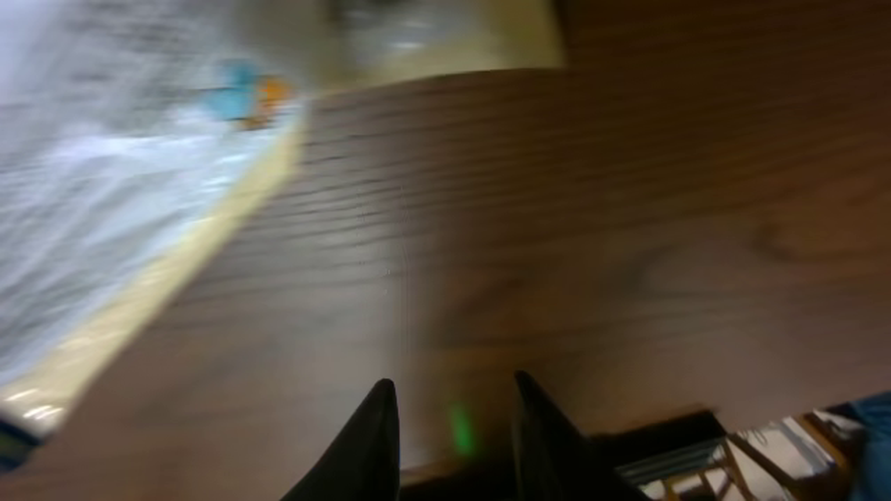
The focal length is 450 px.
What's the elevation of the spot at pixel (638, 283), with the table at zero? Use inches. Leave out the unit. 0.0
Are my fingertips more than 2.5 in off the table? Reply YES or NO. YES
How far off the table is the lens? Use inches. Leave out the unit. 5.4
